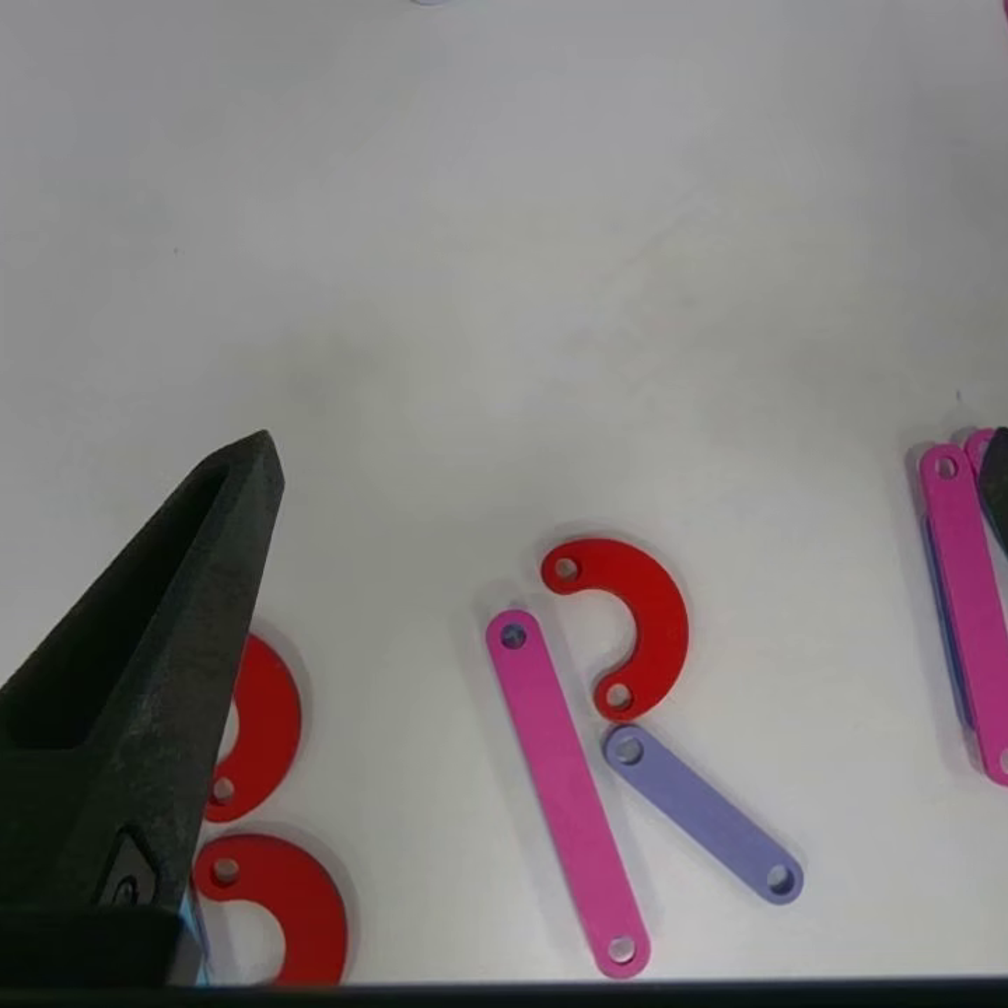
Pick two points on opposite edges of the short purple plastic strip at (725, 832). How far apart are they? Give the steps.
True size ≈ 9.0 cm
Opposite edges: (610, 733), (797, 895)
Apparent size = √((797 − 610)² + (895 − 733)²) = 247 px
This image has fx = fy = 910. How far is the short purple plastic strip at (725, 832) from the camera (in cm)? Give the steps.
Depth = focal length × true size ÷ apparent size = 910 × 9.0 ÷ 247 = 33.2 cm
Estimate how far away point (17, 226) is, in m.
0.346
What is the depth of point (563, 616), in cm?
33.6
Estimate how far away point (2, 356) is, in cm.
33.6
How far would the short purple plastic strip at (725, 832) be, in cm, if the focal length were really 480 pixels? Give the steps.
Depth = focal length × true size ÷ apparent size = 480 × 9.0 ÷ 247 = 17.5 cm
